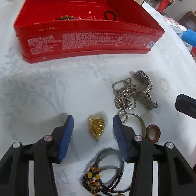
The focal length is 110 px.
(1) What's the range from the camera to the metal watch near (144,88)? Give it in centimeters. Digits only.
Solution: 15.4
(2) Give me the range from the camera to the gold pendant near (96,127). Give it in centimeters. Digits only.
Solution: 12.8
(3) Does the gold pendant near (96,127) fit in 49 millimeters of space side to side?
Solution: yes
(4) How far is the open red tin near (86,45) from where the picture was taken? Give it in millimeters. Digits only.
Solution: 148
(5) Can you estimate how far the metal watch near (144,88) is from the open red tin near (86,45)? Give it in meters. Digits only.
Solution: 0.107
